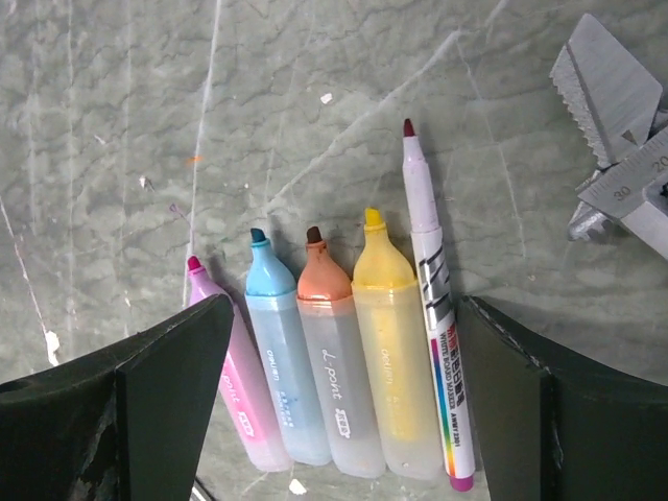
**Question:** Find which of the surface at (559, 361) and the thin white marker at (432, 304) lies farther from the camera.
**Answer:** The thin white marker at (432, 304), by depth.

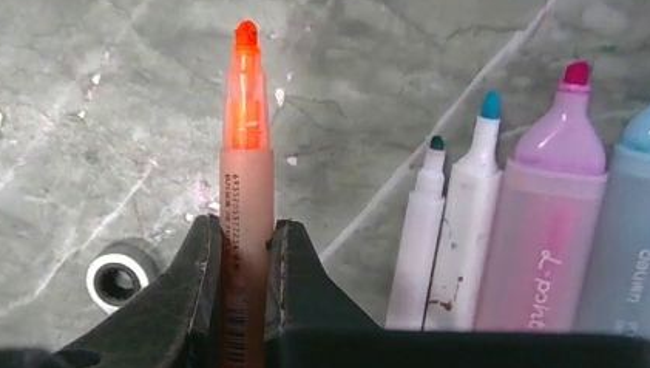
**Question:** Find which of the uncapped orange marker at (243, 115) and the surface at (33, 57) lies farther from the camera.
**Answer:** The surface at (33, 57), by depth.

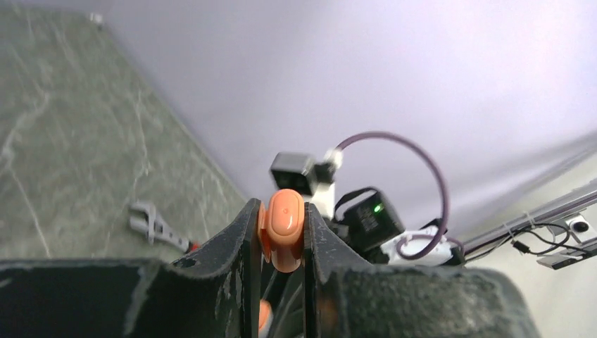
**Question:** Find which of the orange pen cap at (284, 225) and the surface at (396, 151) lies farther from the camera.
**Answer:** The surface at (396, 151), by depth.

